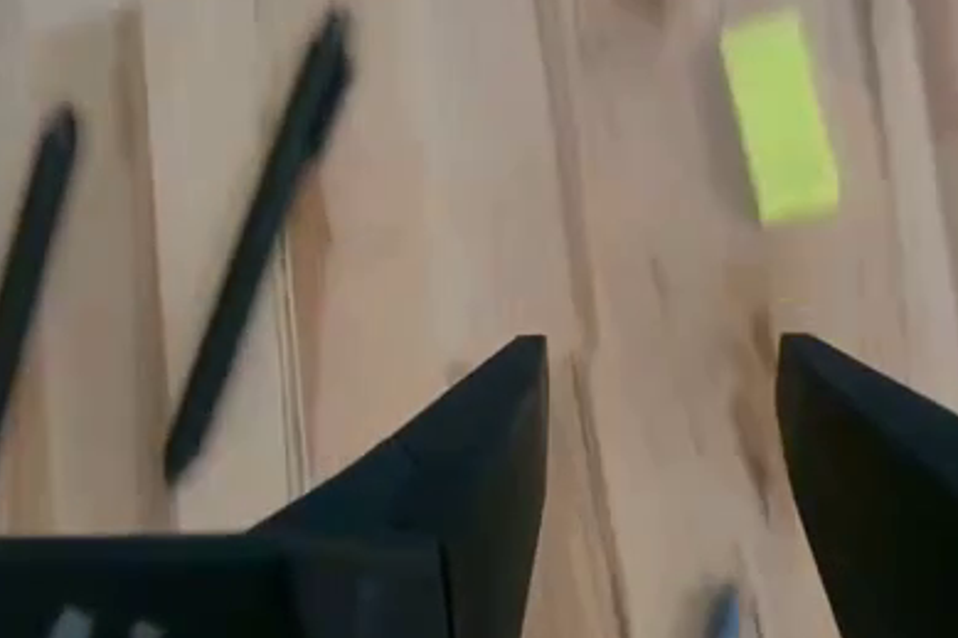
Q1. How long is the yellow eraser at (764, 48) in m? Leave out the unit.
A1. 0.051

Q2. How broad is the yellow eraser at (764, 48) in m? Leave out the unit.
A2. 0.019

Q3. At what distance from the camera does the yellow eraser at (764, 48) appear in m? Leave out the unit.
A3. 0.199

